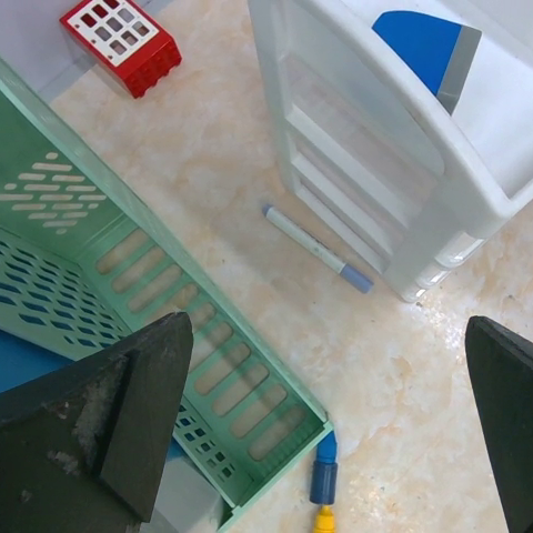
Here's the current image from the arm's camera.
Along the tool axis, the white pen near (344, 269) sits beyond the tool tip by 19.4 cm.
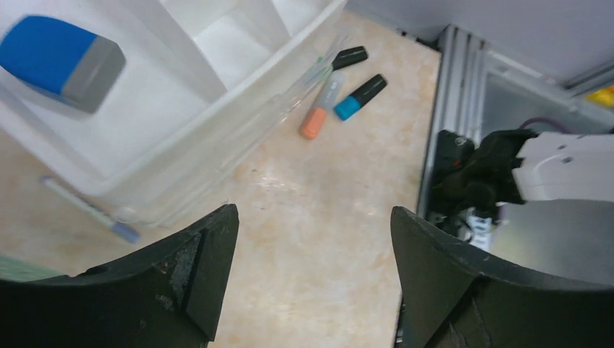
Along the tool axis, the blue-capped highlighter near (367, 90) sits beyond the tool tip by 32.7 cm.
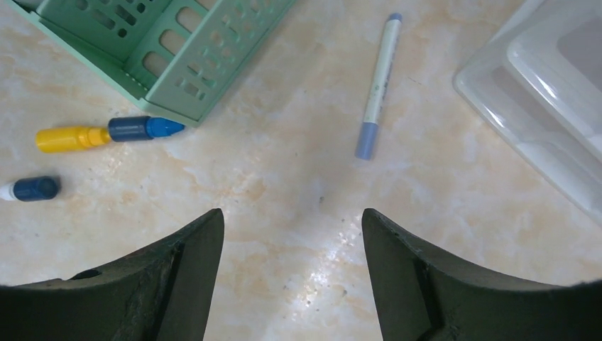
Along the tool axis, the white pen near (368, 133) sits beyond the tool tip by 10.7 cm.
